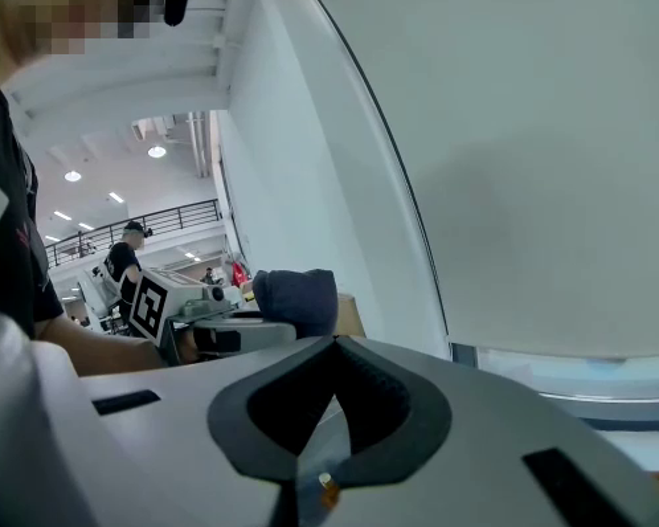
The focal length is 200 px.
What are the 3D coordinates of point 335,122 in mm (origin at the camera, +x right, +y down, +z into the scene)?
(13, -385, 468)

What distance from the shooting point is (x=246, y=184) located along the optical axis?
54.57 inches

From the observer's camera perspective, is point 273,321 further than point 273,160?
No

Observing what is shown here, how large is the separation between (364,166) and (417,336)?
51.3cm

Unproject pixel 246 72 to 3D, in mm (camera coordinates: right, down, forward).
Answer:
(-535, -1158, 864)

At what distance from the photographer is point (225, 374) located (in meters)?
0.069

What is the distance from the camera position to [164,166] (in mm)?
4890

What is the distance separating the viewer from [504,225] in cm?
35.1

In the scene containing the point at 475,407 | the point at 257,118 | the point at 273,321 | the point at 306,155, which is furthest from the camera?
the point at 257,118

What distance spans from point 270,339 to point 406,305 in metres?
0.449

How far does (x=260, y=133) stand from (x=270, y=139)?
19.0 cm

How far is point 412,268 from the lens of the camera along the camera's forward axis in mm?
552

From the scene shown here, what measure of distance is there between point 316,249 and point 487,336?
590 millimetres

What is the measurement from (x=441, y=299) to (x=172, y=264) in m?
7.045

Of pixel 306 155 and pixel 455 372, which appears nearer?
pixel 455 372

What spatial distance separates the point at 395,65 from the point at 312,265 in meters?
0.724

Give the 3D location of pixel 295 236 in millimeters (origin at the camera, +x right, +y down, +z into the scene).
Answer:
(-140, -111, 811)

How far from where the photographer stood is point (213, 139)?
4.271 m

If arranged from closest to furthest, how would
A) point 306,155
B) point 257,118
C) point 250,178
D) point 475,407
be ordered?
point 475,407
point 306,155
point 257,118
point 250,178

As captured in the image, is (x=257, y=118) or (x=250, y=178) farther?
(x=250, y=178)

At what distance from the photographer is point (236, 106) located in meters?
1.236

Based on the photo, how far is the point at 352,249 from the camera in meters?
0.501

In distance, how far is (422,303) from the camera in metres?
0.564
